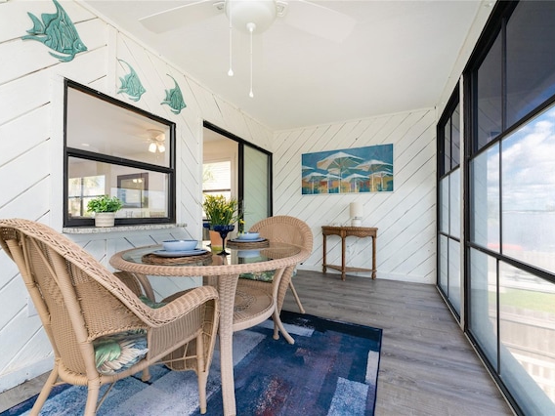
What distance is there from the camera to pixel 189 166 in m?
2.89

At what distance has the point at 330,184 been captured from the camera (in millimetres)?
4578

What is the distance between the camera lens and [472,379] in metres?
1.68

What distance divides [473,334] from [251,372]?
1759 mm

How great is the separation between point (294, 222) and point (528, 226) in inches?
60.1

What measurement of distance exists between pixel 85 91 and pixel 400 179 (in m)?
4.01

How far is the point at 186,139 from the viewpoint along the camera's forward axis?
9.37 ft

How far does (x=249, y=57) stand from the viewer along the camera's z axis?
256 centimetres

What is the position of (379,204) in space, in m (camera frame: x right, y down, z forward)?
(1.61, -0.05, 4.26)

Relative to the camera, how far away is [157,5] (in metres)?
1.93

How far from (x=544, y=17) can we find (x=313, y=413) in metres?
2.16

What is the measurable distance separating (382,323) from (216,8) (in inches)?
109

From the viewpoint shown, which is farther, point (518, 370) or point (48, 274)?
point (518, 370)

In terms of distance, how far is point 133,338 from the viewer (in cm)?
110

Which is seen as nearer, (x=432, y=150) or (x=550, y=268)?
(x=550, y=268)

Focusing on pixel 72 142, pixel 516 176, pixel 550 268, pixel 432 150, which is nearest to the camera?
pixel 550 268

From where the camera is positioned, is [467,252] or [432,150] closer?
[467,252]

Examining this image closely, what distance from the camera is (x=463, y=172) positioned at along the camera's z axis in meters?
2.31

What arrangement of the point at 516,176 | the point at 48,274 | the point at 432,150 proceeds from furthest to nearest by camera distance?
1. the point at 432,150
2. the point at 516,176
3. the point at 48,274

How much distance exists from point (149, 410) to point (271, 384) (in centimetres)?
67

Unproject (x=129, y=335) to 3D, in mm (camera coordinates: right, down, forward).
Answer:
(-652, 560, 1131)

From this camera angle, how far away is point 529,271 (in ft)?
4.17

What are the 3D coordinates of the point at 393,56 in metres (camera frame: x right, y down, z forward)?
(1.12, -1.47, 2.60)
